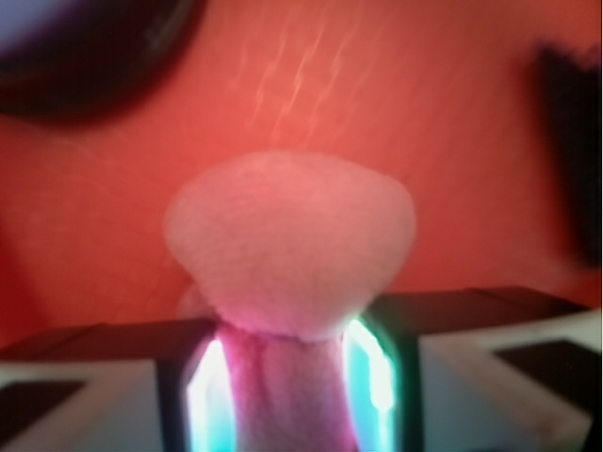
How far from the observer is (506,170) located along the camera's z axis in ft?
0.319

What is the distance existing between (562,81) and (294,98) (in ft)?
0.301

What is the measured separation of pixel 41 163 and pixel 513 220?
15.4cm

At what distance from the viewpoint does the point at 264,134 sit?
0.094 meters

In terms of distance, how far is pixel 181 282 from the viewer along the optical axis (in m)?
0.098

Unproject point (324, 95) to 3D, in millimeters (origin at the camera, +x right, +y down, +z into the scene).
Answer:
(11, -41, 93)

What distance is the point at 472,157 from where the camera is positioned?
9.7 centimetres

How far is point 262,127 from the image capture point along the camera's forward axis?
93mm

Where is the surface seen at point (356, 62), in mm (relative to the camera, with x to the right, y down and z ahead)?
(21, -50, 91)

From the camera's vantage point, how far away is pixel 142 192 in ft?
0.312

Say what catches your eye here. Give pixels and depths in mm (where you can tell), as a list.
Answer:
- red tray (378, 85): 92 mm
- pink plush toy (292, 245)
- lavender-blue button (84, 67)

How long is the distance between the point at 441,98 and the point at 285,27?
52mm

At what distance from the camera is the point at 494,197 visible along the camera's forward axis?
0.322ft

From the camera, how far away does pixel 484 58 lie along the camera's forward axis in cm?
9.3
